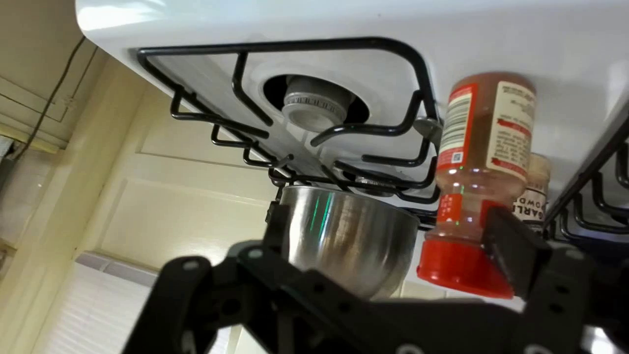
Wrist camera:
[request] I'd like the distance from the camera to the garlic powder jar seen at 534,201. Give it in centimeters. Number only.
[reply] 26
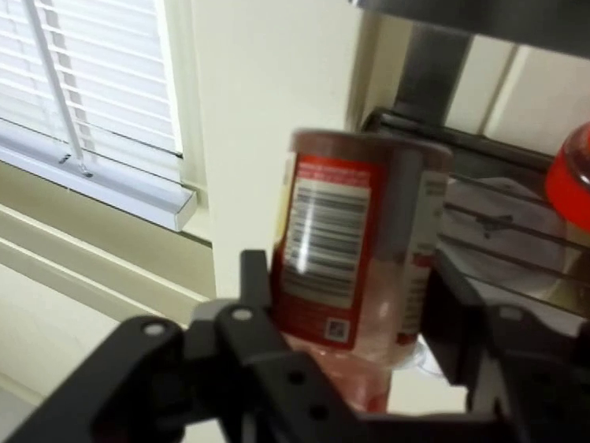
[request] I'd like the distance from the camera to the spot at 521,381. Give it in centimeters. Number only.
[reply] 10
